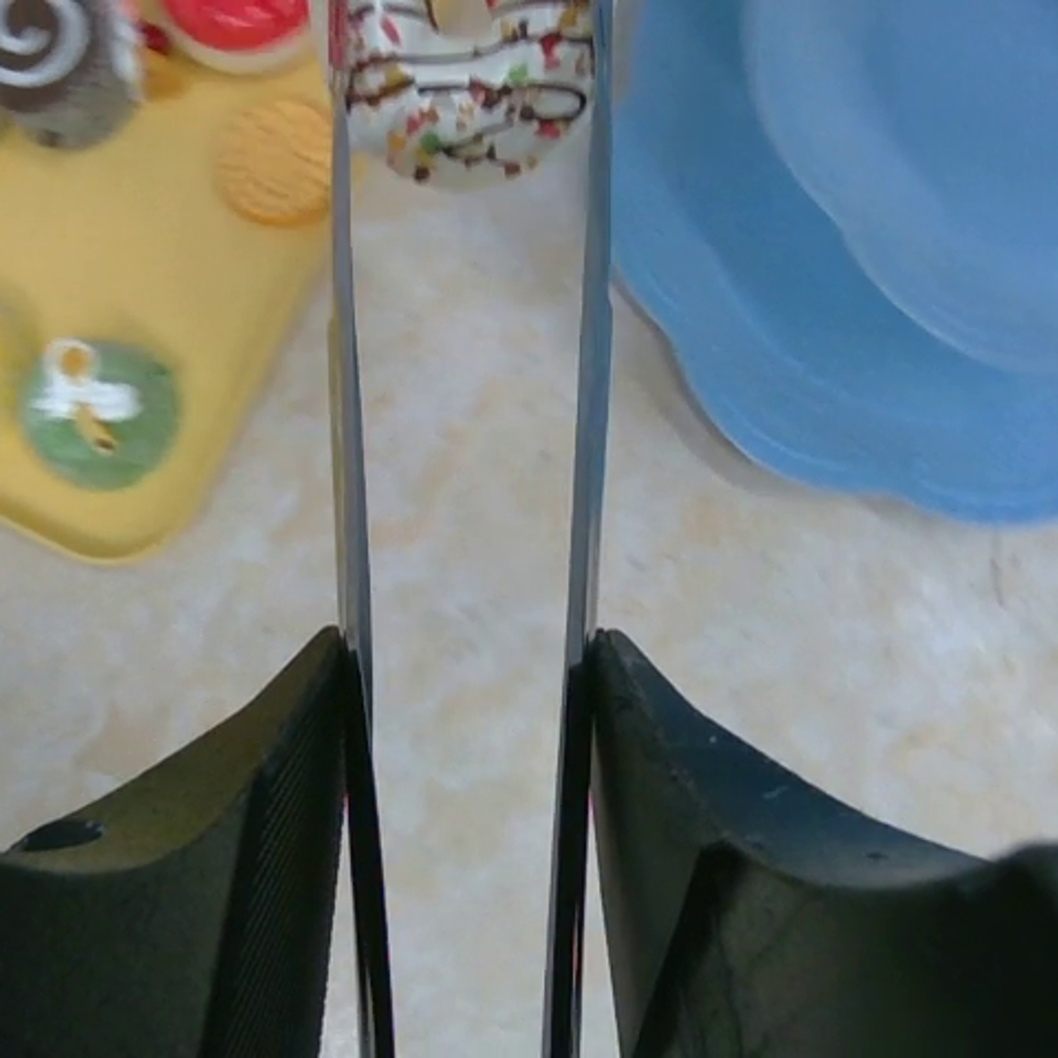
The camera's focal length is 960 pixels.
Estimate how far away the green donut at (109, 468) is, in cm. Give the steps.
Actual size ≈ 5.3 cm
Edges: (23, 415), (179, 415)
Apparent size = 179 - 23 = 156 px
Depth = focal length * actual size / apparent size = 960 * 5.3 / 156 = 32.6 cm
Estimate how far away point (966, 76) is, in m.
0.255
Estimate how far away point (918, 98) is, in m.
0.253
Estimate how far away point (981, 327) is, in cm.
24.1
